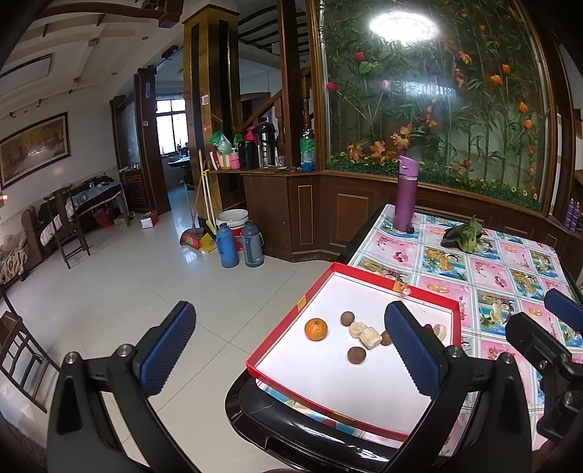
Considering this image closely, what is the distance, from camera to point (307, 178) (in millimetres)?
1498

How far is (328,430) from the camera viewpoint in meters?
0.176

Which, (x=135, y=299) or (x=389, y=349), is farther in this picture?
(x=135, y=299)

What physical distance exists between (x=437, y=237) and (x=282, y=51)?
155.2 centimetres

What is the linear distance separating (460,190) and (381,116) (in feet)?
2.258

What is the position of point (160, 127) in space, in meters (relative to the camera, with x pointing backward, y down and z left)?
(-4.000, -2.552, 2.906)

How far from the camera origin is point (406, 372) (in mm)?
225

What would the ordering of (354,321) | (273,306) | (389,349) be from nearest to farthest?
(389,349), (354,321), (273,306)

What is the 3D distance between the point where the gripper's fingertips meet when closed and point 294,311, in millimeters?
196

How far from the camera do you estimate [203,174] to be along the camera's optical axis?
185.0 centimetres

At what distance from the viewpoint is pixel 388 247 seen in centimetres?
52.3

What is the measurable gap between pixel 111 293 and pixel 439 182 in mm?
2616

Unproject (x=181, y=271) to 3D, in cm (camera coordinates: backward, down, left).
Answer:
(-172.0, 26.8, 90.1)

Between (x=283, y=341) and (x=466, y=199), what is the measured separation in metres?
1.377

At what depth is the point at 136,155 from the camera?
300.0cm

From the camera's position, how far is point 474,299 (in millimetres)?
323

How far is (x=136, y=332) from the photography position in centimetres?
110.7

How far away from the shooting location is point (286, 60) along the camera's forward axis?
1.207 metres

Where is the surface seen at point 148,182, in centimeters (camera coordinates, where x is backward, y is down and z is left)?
(-284.4, -88.1, 212.5)

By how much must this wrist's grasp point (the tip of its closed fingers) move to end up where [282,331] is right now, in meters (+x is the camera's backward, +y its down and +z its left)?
(-0.161, 0.092, 0.009)

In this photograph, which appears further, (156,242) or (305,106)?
(156,242)

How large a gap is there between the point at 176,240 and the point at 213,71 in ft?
5.838

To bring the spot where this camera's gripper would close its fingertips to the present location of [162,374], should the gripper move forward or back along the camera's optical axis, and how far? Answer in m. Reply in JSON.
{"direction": "back", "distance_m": 0.065}

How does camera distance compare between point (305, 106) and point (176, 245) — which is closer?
point (305, 106)

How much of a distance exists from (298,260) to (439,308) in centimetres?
148.6

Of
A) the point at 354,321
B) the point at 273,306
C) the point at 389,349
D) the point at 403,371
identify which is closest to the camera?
the point at 403,371

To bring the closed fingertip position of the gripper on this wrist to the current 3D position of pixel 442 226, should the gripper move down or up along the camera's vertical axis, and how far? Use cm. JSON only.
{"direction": "up", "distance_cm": 7.9}
